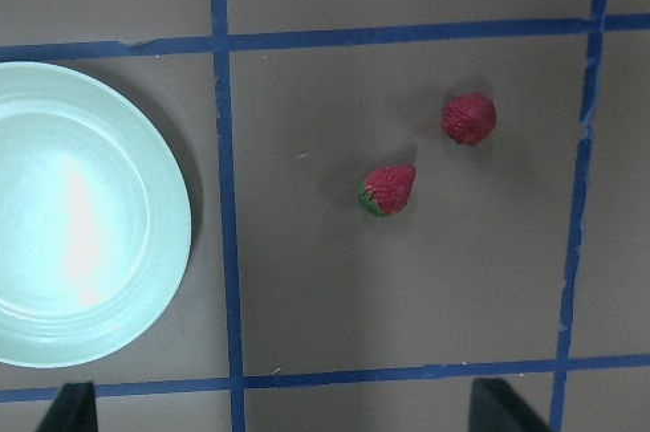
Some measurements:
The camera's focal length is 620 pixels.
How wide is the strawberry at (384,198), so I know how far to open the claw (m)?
about 0.029 m

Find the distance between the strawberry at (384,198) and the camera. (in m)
about 0.396 m

